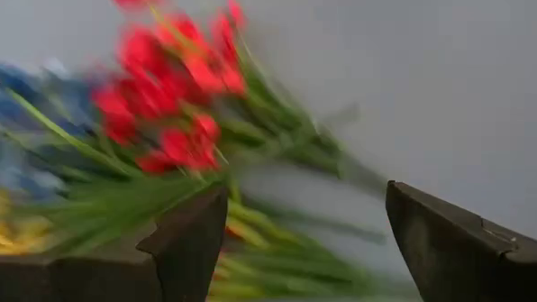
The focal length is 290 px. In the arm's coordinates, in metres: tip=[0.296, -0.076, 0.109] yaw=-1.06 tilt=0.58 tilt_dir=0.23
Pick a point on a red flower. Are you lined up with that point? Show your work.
Red flower: at (141, 55)
Going straight down, the gripper lands at: (268, 197)
Gap right in the image ≈ -0.094 m
Gap up in the image ≈ 0.098 m
Image right, in the arm's axes = (cos(yaw), sin(yaw)) = (cos(-1.06), sin(-1.06)) = (0.489, -0.872)
Image up, in the arm's axes = (-sin(yaw), cos(yaw)) = (0.872, 0.489)
Move = gap right · image right + gap up · image up = -0.094 · (0.489, -0.872) + 0.098 · (0.872, 0.489) = (0.039, 0.130) m
New position = tip + move = (0.296, -0.076) + (0.039, 0.130) = (0.335, 0.054) m
Distance to move = √(0.039² + 0.130²) = 0.136 m
Lined up (within 0.02 m)? 0.136 ≥ 0.02, so no
